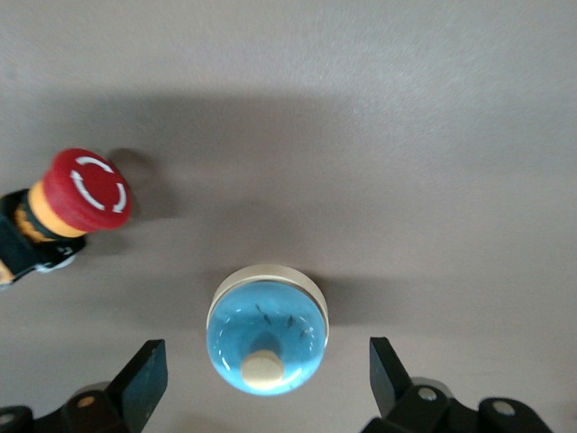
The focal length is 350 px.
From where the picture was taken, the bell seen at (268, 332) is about 155 millimetres away.
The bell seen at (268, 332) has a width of 58 millimetres.
